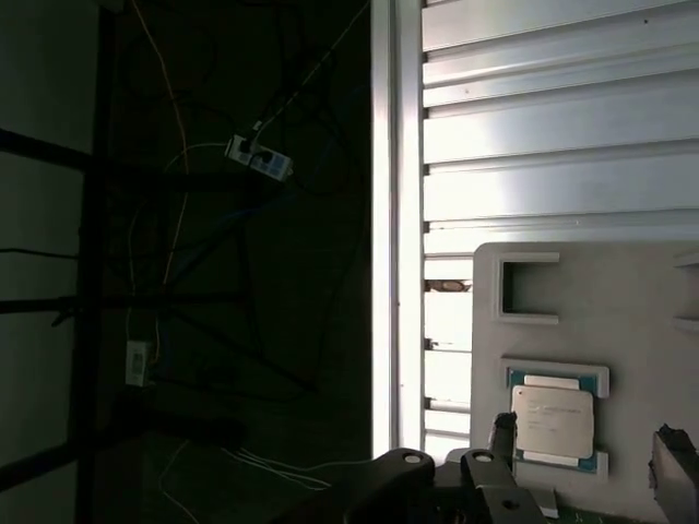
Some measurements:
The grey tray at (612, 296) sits 9.1 inches from the camera.
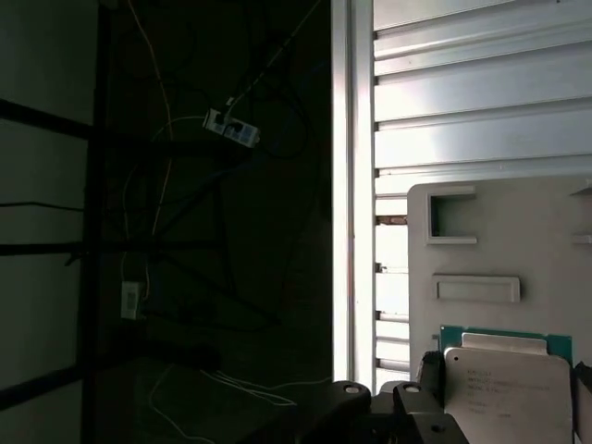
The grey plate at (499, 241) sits 9.6 inches from the camera.
